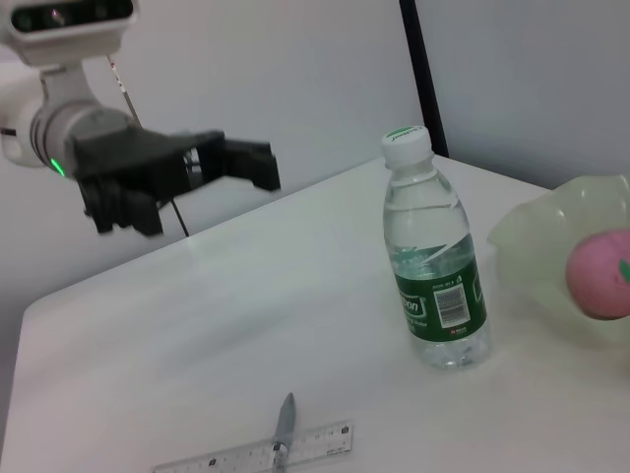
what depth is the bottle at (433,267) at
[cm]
Depth: 40.1 cm.

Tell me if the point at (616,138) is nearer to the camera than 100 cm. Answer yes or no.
yes

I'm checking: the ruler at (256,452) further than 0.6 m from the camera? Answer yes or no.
no

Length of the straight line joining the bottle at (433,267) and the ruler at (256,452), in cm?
Close to 17.7 cm.

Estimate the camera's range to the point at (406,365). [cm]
It's 45.8 cm away.

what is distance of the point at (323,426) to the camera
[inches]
That's 16.7 in.

